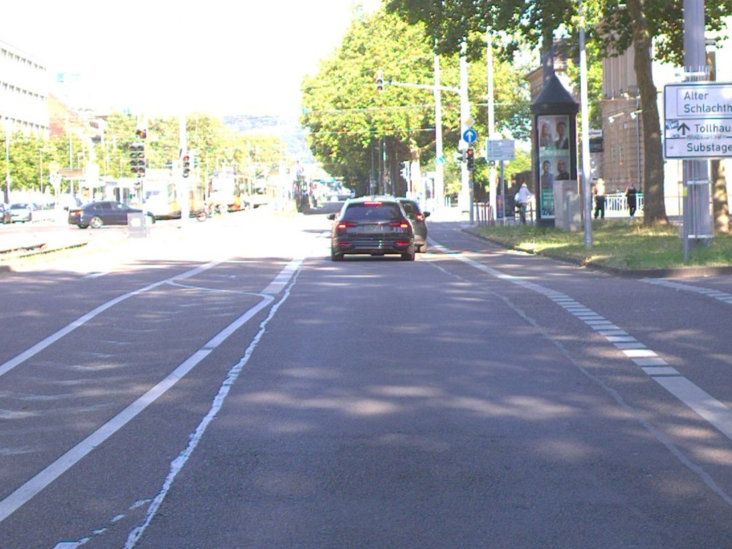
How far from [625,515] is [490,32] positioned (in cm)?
5863

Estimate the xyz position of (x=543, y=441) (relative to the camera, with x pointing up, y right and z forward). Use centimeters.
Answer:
(-99, 106, 1374)

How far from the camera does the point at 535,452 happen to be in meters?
13.2

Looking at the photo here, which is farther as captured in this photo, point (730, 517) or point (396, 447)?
point (396, 447)

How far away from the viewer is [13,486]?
468 inches

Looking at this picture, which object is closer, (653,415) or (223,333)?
(653,415)

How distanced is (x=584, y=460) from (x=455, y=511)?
6.62ft

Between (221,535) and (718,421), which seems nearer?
(221,535)

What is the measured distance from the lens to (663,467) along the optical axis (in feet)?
41.3

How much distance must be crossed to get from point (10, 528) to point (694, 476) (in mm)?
3833

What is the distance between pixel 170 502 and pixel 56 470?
148 cm

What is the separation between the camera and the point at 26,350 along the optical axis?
68.1ft

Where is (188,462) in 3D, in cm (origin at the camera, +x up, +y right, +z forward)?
(-103, -98, 1271)

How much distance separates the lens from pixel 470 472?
1243cm

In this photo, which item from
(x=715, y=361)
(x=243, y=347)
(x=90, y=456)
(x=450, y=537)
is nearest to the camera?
(x=450, y=537)

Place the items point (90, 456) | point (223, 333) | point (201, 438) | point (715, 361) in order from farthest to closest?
point (223, 333), point (715, 361), point (201, 438), point (90, 456)

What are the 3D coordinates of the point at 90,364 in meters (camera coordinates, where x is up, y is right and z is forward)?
(-0.74, -2.28, 19.21)

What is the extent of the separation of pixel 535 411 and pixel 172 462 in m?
3.57

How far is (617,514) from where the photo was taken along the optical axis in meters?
11.0

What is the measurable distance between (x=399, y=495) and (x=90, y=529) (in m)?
1.88

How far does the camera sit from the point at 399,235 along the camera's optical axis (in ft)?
168

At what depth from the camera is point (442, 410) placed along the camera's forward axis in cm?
1551

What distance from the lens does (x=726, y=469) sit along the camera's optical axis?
41.3 feet
